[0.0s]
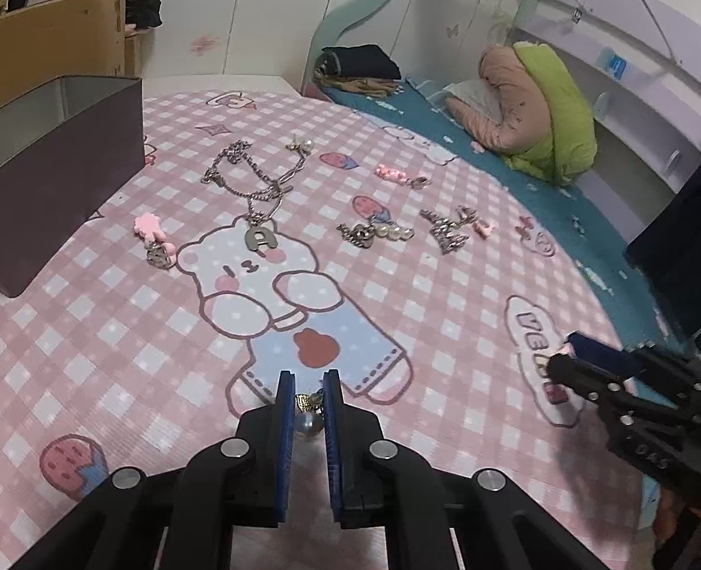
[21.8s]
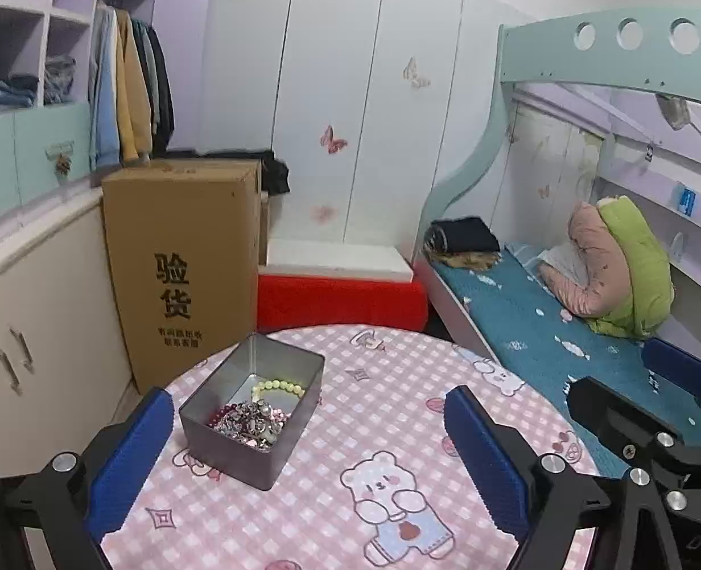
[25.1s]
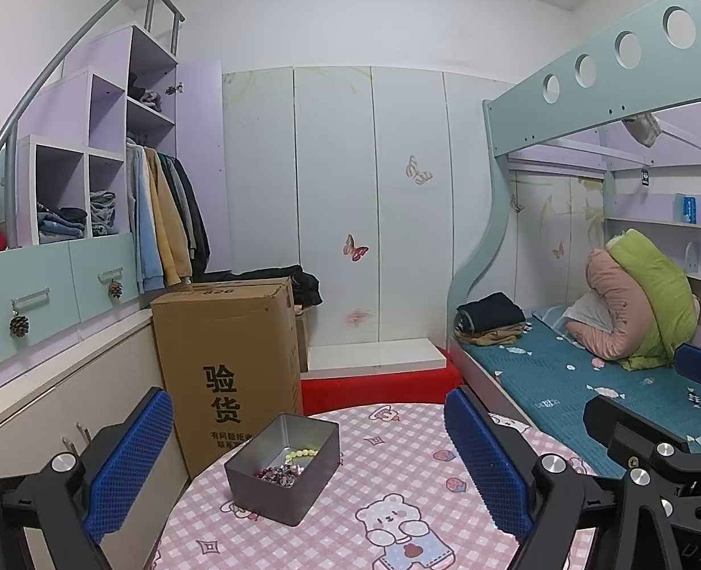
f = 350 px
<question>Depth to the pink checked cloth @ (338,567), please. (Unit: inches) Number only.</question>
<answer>10.9</answer>
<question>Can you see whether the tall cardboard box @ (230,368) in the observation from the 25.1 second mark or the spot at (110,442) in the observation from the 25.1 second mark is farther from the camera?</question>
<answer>tall cardboard box @ (230,368) in the observation from the 25.1 second mark</answer>
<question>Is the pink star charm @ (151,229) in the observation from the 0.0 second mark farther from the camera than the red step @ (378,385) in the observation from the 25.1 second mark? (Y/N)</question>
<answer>N</answer>
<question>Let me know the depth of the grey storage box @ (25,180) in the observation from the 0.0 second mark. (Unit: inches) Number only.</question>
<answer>4.2</answer>
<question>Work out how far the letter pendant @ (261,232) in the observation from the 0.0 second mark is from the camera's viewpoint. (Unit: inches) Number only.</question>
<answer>7.8</answer>
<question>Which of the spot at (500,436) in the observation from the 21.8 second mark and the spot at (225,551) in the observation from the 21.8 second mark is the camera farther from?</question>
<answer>spot at (225,551) in the observation from the 21.8 second mark</answer>
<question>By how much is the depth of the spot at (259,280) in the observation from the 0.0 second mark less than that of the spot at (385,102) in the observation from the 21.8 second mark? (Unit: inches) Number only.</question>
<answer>50.7</answer>
